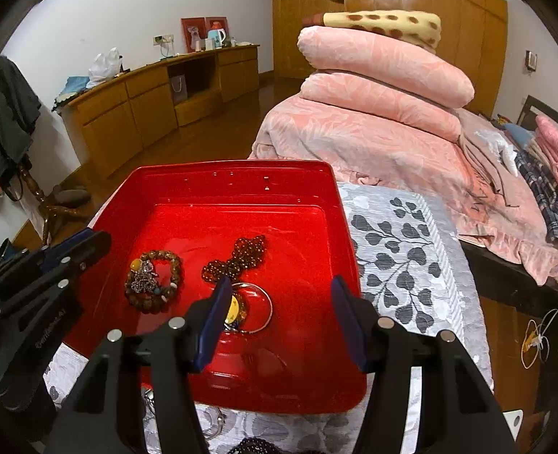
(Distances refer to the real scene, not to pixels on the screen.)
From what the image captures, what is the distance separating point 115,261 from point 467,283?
42.3 cm

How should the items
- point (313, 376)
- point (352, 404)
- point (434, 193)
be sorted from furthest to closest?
point (434, 193), point (313, 376), point (352, 404)

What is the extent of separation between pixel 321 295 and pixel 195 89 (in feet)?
7.268

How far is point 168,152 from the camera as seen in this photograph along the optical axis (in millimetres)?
1383

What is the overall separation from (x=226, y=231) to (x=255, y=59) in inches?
104.61

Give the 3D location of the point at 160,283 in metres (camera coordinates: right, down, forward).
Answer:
(-0.125, 0.060, 0.205)

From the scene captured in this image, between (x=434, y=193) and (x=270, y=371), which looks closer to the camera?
(x=270, y=371)

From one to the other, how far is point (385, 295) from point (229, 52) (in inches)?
93.94

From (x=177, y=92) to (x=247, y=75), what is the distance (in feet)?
3.285

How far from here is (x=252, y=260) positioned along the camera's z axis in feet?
0.716

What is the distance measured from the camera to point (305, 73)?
2961mm

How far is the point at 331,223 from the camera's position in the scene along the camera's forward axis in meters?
0.233

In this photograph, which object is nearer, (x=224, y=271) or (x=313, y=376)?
(x=313, y=376)

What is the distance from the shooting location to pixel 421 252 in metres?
0.230

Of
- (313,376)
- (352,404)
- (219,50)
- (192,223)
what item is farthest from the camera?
(219,50)

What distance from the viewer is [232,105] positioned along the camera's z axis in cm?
202.3

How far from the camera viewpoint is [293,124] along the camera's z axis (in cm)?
61.9

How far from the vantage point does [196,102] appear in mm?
1586

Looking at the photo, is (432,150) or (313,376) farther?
(432,150)

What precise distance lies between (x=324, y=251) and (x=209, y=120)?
1916mm

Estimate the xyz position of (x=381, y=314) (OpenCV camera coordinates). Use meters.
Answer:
(0.098, 0.083, 0.184)

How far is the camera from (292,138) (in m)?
0.632

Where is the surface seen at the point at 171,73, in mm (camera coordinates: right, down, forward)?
(-876, -1236, 1329)
